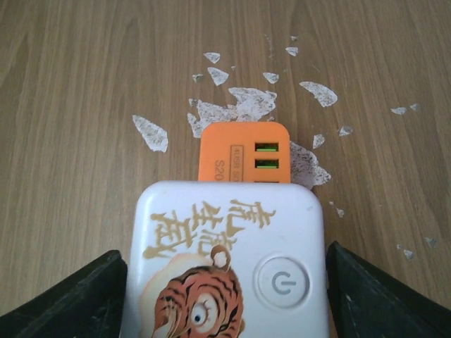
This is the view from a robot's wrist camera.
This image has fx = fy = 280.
Is it wrong to say the tiger-sticker gadget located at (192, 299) isn't to the right of the power button located at (282, 279)?
Answer: no
With left and right reversed by mistake, which of the power button located at (282, 279) or the tiger-sticker gadget would be picked as 'the one on the right'?
Answer: the tiger-sticker gadget
Does a band rising from the image's bottom edge touch the tiger-sticker gadget before it touches the orange power strip?
Answer: yes
